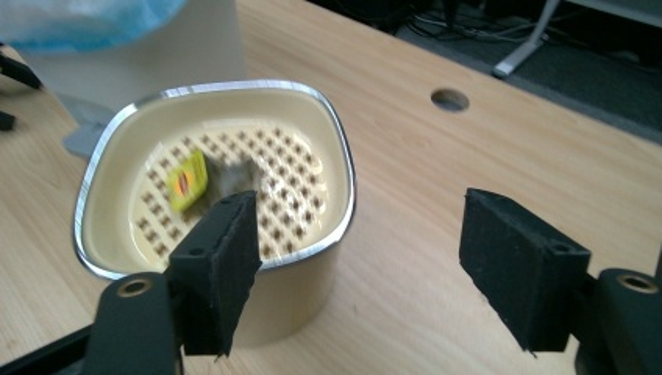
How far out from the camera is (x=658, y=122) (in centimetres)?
141.4

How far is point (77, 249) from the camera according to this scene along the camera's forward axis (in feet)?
0.516

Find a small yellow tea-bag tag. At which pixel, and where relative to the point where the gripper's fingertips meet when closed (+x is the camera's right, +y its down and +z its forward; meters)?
(188, 180), offset (-0.089, -0.010, 0.079)

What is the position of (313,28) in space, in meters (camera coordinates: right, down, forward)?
(-0.028, -0.254, 0.543)

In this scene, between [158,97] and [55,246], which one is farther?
[55,246]

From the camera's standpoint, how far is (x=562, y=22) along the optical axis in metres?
1.764

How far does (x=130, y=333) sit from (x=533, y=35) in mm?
2111

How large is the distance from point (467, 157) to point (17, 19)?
40.1cm

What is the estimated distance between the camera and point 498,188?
1.152 feet

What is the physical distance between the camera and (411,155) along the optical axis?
376mm

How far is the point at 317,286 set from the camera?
0.707 ft

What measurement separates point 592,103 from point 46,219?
1882mm

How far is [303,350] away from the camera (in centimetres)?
25.1

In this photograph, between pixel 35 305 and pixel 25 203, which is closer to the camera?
pixel 35 305

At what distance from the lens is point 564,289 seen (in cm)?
6.6

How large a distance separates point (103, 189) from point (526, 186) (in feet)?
1.213

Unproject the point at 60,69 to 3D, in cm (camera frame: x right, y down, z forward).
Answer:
(-22.4, -9.7, 27.9)
